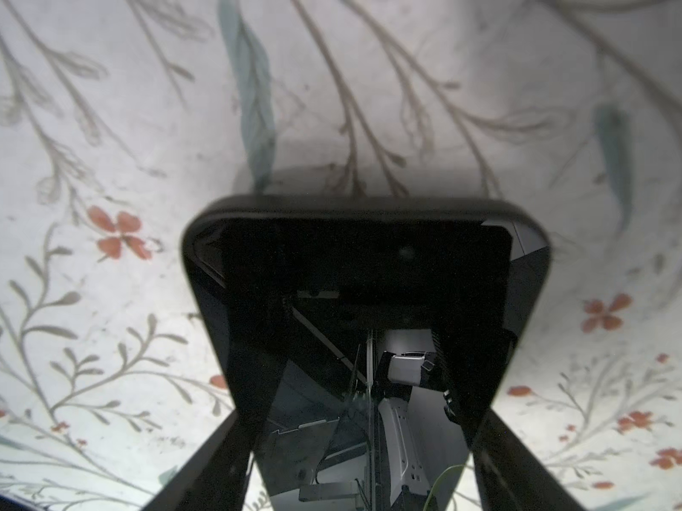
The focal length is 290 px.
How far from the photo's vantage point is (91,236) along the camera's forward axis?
7.5cm

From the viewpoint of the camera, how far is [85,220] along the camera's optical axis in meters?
0.073

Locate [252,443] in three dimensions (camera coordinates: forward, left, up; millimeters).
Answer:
(96, 29, -58)

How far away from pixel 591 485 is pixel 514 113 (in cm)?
16.2

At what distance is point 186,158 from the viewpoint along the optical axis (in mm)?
63

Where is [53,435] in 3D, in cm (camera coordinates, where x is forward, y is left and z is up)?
(12.2, 11.5, -6.8)

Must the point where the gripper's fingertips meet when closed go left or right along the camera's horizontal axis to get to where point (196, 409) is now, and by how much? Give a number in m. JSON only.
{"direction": "left", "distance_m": 0.059}

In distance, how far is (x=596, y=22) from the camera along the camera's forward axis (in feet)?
0.158

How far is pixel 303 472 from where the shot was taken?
4.32 inches

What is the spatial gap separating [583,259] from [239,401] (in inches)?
3.98

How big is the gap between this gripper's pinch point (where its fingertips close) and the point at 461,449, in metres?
0.039

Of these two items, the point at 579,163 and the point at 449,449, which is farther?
the point at 449,449

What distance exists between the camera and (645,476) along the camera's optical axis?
4.62 inches

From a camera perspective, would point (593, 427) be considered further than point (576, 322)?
Yes

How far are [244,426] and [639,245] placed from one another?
0.118m

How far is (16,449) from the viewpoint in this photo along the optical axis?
0.129 metres

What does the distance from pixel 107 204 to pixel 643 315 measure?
0.474ft

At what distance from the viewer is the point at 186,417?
111 mm

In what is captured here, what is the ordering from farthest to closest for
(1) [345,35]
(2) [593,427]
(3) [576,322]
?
(2) [593,427]
(3) [576,322]
(1) [345,35]

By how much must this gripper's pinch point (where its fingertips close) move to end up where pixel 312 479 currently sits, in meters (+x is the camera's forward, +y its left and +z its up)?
(0.017, 0.016, -0.031)

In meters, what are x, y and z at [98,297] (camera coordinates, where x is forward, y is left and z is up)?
(0.085, 0.068, -0.011)

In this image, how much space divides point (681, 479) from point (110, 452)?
0.811 ft

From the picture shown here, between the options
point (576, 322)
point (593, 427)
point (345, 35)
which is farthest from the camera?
point (593, 427)

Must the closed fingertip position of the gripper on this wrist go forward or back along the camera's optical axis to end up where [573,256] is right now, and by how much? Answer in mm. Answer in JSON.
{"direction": "back", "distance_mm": 25}

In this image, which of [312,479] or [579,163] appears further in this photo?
[312,479]

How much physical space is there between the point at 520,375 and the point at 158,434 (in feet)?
0.451

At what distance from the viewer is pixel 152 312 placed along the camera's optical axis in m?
0.087
